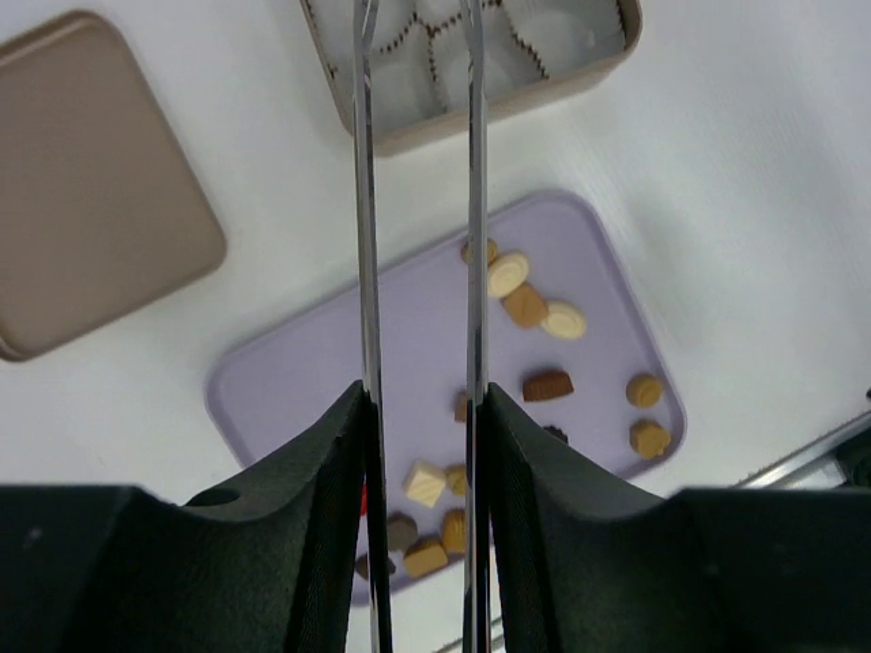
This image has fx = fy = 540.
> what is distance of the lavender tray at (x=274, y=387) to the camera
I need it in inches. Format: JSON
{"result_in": 15.3}
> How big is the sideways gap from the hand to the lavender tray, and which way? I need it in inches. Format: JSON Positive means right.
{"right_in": -4.5}
